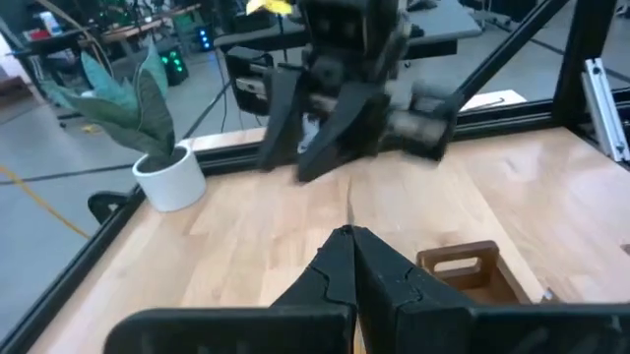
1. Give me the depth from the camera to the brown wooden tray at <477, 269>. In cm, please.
28.5 centimeters.
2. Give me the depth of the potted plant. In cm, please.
42.7 centimeters.
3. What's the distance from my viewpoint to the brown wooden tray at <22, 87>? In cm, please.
481.4 centimeters.
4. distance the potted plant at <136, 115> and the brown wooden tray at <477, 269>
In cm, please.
44.7 centimeters.
